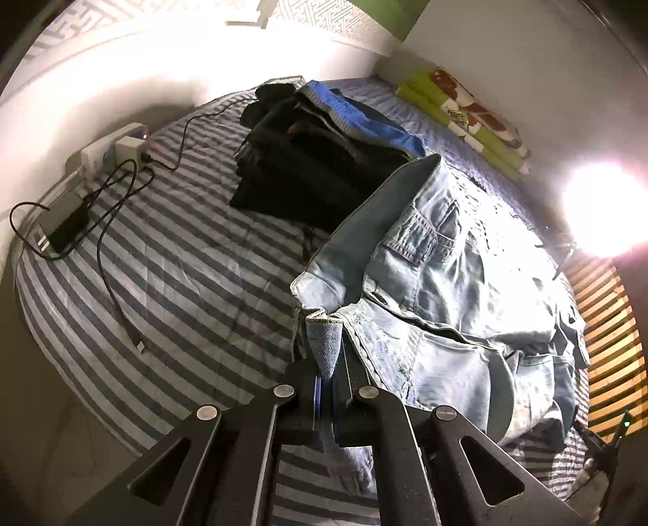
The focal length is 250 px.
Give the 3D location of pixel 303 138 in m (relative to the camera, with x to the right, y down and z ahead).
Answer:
(-0.022, -0.155, 0.252)

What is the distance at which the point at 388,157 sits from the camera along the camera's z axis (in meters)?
0.27

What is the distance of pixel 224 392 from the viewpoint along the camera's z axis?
0.607 feet

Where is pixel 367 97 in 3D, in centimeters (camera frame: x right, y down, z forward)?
(18.1, -73.5, 82.6)

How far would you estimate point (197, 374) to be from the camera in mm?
183

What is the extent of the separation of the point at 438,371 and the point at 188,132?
0.54 meters

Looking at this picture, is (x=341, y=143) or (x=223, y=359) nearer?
(x=223, y=359)

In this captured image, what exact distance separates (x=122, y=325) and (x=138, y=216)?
0.456 feet

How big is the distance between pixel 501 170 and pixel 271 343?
1605mm

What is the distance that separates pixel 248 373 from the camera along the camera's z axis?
0.20 metres

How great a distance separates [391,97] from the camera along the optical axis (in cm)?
100.7

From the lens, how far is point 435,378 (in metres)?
0.26

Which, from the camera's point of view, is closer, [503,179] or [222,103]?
[222,103]

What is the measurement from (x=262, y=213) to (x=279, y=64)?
1.967 feet

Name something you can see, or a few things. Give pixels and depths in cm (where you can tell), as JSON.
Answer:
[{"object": "power strip", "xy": [96, 153]}, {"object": "striped bedcover", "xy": [183, 283], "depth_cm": 22.0}, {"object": "bright lamp", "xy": [599, 209]}]

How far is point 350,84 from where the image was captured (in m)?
0.90

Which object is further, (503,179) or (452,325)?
(503,179)

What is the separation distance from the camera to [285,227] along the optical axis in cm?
29.9
